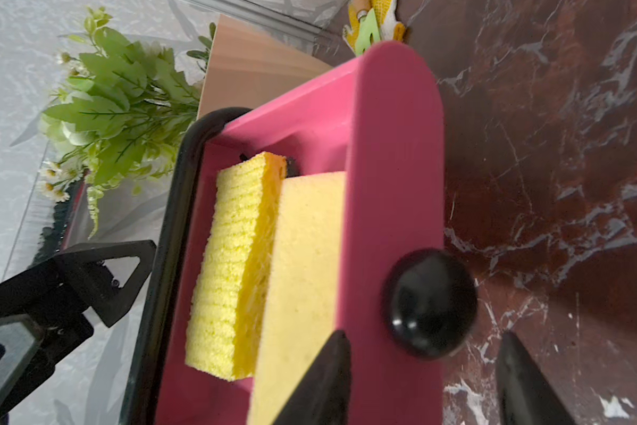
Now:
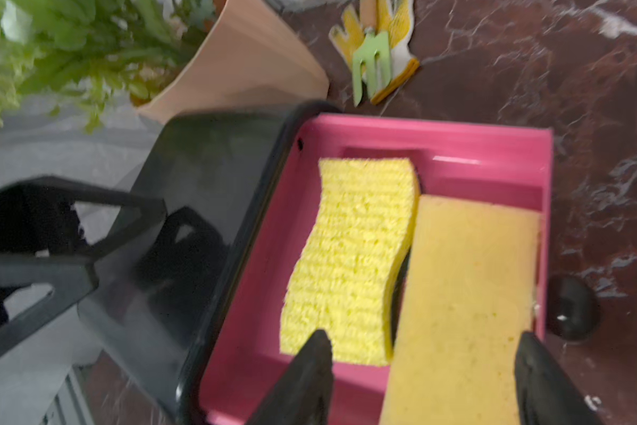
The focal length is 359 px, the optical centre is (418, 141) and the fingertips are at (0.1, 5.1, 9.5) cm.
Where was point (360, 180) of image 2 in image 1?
[237, 184]
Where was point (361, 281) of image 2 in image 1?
[228, 290]
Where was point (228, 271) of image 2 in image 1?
[152, 298]
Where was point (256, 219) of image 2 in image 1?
[170, 244]
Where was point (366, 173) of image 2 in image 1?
[241, 175]
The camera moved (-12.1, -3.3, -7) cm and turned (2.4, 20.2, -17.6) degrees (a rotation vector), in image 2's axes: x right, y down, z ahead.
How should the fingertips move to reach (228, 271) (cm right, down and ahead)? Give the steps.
In image 1: (152, 298)
Lens distortion: small
With the camera's turn undone = (152, 298) rotated by (-2.4, -20.2, 17.6) degrees = (-208, 240)
Disparity in x = -208 - 228 = -436 px
Pixels from centre = -208 - 418 = -626 px
Depth = (focal length × move right - pixels from centre × move ahead) / disparity = (359 × (-12.1) - (-626) × (-7)) / (-436) = (-4343.9 - 4382) / (-436) = -8725.9 / (-436) = 20.0 cm
Right of the camera ≈ -10.6 cm
Down from the camera ≈ 6.7 cm
From the fingertips = (right, down, depth) - fingertips = (-10.6, 6.7, 20.0) - (0.1, 5.1, 9.5) = (-10.7, 1.6, 10.5) cm
Would the fingertips close on that exact spot? no
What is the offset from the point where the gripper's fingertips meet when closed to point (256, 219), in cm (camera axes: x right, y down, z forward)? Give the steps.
In image 1: (170, 244)
Lens distortion: small
With the camera's turn undone = (170, 244) rotated by (-2.4, -20.2, 17.6) degrees = (-133, 168)
Disparity in x = -133 - 256 = -389 px
Pixels from centre = -133 - 418 = -551 px
Depth = (focal length × move right - pixels from centre × move ahead) / disparity = (359 × (-12.1) - (-551) × (-7)) / (-389) = (-4343.9 - 3857) / (-389) = -8200.9 / (-389) = 21.1 cm
Right of the camera ≈ -9.6 cm
Down from the camera ≈ 4.3 cm
From the fingertips = (right, down, depth) - fingertips = (-9.6, 4.3, 21.1) - (0.1, 5.1, 9.5) = (-9.7, -0.8, 11.6) cm
Would the fingertips close on that exact spot? no
